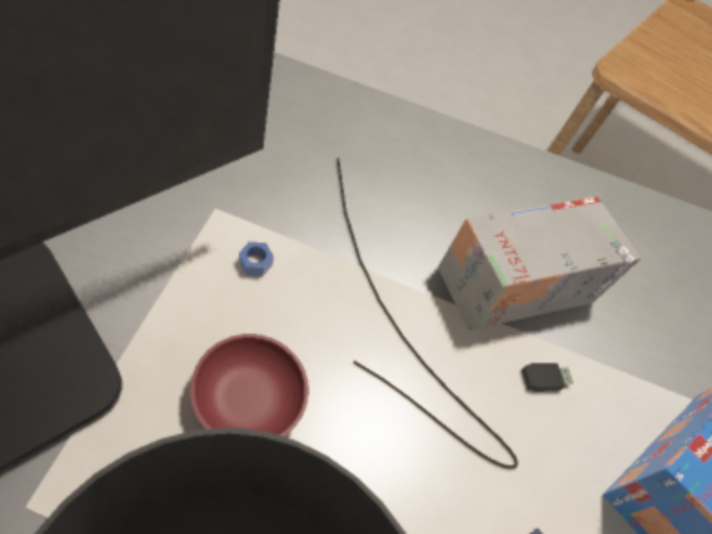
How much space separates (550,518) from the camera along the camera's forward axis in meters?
0.43

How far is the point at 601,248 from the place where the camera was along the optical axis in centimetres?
48.5

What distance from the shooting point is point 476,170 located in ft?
2.00

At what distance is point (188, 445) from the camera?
0.30m

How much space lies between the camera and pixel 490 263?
45.4cm

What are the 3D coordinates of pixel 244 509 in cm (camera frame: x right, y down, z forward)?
(-7.3, 15.8, 38.5)

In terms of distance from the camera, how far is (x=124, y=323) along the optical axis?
440 millimetres

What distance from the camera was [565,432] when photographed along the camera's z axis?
470 millimetres

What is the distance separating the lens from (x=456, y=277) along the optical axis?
1.655 feet

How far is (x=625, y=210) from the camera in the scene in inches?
24.38
